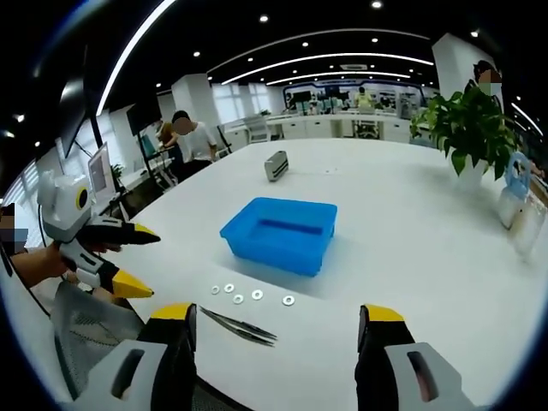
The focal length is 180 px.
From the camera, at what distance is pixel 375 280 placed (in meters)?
0.216

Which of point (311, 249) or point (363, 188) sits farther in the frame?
point (363, 188)

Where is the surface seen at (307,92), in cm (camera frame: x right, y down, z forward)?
(82.1, -324.9, 383.4)

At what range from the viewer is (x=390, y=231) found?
0.285m

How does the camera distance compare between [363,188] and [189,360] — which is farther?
[363,188]

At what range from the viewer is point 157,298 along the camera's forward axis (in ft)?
0.815

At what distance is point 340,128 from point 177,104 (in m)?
3.450

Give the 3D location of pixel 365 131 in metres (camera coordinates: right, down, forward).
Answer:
(2.230, -2.152, 3.780)

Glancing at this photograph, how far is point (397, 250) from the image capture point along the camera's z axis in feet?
0.811

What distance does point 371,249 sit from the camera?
0.869ft

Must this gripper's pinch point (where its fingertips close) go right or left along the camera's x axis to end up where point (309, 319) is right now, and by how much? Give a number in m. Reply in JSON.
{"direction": "right", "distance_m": 0.037}

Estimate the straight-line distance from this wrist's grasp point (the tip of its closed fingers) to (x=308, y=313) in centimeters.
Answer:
10.3

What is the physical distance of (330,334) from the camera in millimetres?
172

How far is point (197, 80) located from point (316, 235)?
4239 mm

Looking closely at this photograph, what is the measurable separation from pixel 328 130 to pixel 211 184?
2201 millimetres

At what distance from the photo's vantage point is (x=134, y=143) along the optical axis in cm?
284.9

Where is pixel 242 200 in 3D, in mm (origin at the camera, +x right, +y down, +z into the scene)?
(-91, -45, 487)

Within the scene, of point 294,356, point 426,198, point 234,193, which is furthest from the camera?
point 234,193

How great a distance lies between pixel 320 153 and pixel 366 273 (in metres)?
0.620

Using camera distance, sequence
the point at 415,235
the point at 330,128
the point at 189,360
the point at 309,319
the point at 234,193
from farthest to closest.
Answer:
the point at 330,128 > the point at 234,193 > the point at 415,235 > the point at 309,319 > the point at 189,360

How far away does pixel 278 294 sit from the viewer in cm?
23.4

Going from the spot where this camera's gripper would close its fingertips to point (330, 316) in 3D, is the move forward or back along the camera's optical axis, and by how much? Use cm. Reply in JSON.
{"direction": "forward", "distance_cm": 6.7}

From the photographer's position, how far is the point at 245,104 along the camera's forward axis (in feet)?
15.766

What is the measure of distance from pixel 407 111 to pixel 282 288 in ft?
10.509

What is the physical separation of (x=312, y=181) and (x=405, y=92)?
230.53 inches

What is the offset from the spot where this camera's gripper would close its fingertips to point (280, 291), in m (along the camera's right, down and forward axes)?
(0.002, 0.042, 0.112)
